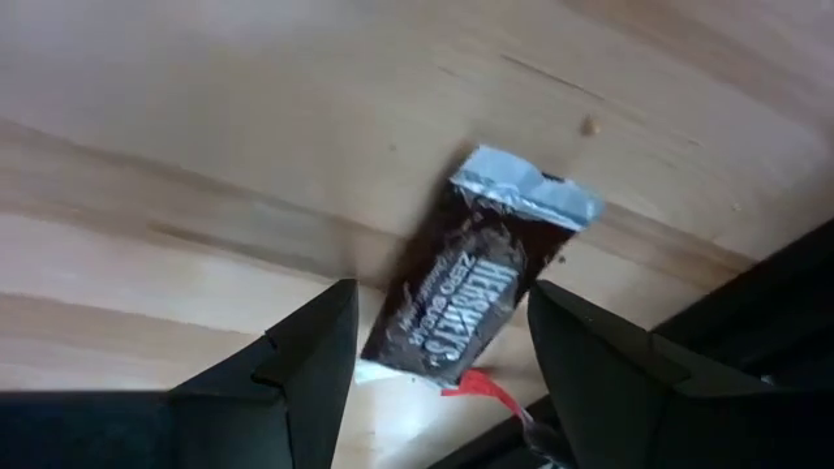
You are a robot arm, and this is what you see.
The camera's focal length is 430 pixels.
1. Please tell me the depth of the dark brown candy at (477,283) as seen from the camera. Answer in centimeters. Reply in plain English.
That's 10 cm.
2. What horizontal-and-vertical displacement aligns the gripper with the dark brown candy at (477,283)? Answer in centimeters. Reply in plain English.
Needs 0 cm to the right and 1 cm up to point at the dark brown candy at (477,283).
